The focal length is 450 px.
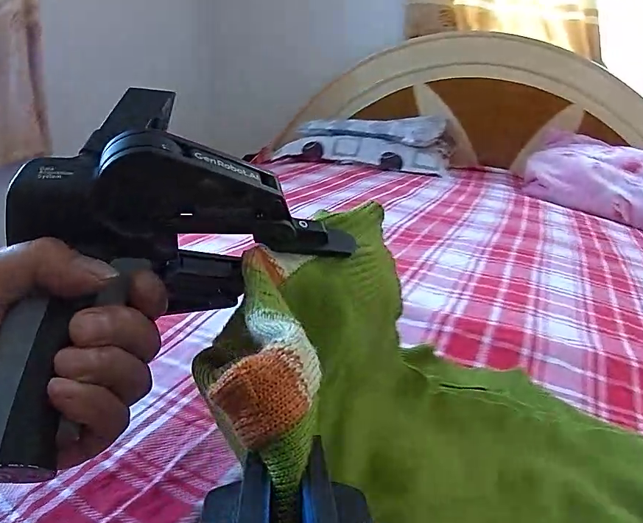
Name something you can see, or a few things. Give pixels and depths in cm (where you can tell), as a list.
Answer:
- bed (606, 301): 54.2 cm
- green knitted garment (496, 456)

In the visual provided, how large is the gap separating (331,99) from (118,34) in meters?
0.96

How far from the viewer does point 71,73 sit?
4.833ft

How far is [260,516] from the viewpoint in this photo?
0.256 ft

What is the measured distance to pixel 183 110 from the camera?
6.654 ft

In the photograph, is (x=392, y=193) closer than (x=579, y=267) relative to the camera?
No

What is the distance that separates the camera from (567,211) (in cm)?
107.8

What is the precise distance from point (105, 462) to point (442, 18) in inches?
72.19

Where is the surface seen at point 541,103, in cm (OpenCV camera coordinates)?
(82.7, -61.3, 148.0)

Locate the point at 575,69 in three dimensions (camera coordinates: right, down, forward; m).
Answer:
(0.944, -0.737, 1.372)

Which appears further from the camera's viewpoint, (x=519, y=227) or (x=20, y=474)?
(x=519, y=227)

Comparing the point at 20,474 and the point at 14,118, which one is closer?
the point at 20,474

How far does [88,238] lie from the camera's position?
14.6 cm

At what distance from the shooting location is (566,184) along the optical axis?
1167 mm

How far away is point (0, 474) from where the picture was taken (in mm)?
98

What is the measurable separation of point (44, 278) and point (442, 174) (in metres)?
1.42

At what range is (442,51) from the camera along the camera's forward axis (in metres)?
1.60

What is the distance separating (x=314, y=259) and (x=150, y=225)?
0.239 feet
